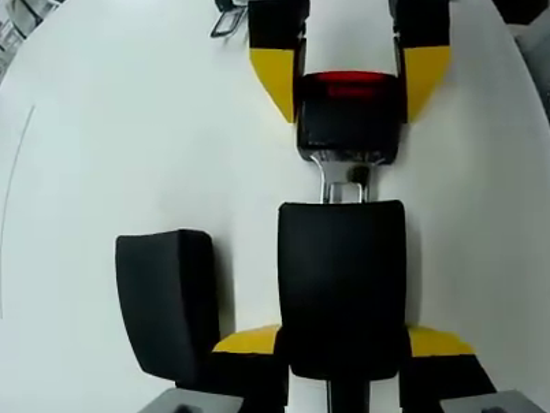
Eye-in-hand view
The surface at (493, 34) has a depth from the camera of 0.13 m.
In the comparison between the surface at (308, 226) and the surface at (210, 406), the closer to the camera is the surface at (210, 406).
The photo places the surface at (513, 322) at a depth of 0.09 m.
